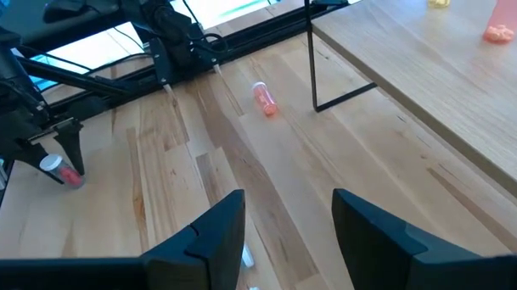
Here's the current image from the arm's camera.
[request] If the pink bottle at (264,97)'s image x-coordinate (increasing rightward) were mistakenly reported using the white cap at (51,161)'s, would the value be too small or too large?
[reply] Too small
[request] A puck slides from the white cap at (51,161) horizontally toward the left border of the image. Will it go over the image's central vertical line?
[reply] No
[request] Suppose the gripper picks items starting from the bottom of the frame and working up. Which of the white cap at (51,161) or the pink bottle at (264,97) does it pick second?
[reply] The pink bottle
